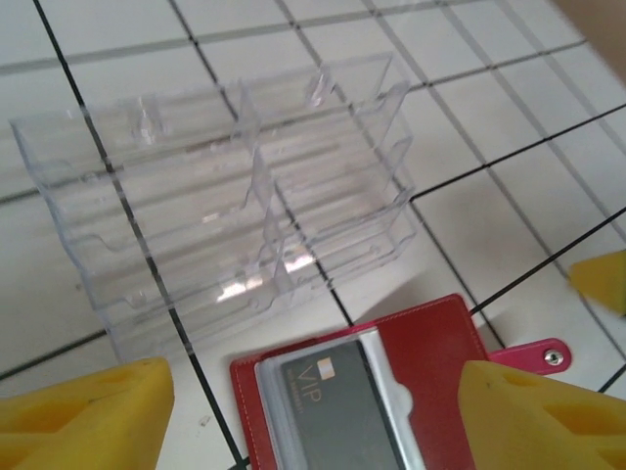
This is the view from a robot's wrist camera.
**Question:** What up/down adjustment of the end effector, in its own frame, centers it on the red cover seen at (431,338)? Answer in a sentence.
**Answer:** You'd move 95 mm down.

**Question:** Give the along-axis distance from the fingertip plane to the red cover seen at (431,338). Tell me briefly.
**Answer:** 124 mm ahead.

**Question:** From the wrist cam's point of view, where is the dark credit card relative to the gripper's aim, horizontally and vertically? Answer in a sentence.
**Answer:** Jog 16 mm right and 121 mm down.

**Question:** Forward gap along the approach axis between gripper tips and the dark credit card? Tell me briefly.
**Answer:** 84 mm from the fingertips.

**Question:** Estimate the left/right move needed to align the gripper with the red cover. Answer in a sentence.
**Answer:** I'd say 75 mm right.

